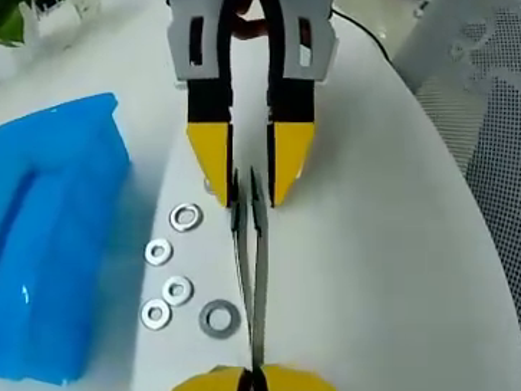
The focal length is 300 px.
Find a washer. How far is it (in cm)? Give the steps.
Location: (213, 306)
Opposite edges: (200, 319), (240, 319)
Span in the image = 240 - 200 = 40 px
Real span ≈ 1.9 cm
Depth = focal length * real span / span in the image = 300 * 1.9 / 40 = 14.2 cm
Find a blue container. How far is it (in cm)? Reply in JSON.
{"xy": [3, 296], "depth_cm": 14.2}
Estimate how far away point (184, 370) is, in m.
0.123
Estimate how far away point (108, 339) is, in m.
0.132
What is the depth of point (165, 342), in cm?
13.1
